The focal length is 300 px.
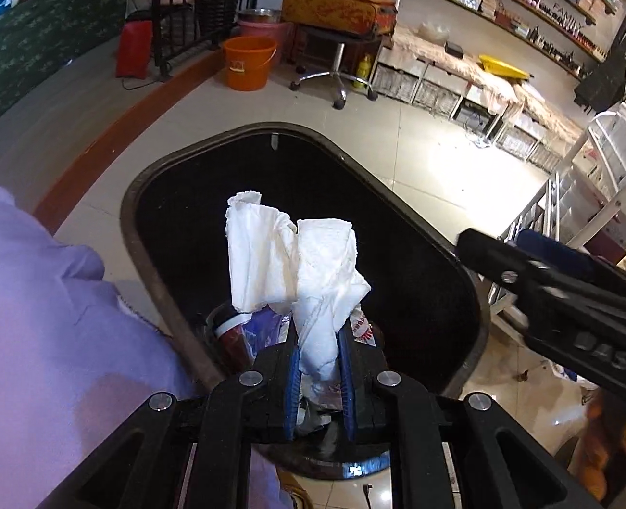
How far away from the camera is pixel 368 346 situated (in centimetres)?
9.6

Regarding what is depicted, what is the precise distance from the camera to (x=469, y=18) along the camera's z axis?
1.172 meters

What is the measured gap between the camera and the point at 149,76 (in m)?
1.112

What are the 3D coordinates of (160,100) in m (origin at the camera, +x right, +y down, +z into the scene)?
(-0.724, -0.716, 1.116)

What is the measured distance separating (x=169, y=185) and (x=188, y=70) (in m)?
1.413

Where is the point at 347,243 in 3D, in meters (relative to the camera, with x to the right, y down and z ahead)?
(0.016, -0.005, 0.134)

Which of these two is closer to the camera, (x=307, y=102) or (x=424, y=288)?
(x=424, y=288)

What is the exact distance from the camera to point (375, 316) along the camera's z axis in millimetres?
333

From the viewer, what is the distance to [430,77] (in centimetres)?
138.8

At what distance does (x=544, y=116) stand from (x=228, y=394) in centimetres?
201.5

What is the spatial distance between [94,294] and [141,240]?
5.3 cm

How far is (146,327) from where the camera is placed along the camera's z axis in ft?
0.555

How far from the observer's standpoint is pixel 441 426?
6.2cm

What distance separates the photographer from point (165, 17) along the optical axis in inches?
36.85

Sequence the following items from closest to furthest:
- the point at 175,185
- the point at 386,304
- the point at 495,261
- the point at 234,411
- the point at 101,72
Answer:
the point at 234,411
the point at 495,261
the point at 175,185
the point at 386,304
the point at 101,72

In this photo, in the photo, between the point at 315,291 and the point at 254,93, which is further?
the point at 254,93

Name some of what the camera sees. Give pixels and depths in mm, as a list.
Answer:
- dark brown trash bin [128, 213]: 190 mm
- crumpled white tissue [292, 262]: 134 mm

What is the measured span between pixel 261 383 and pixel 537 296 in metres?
0.096
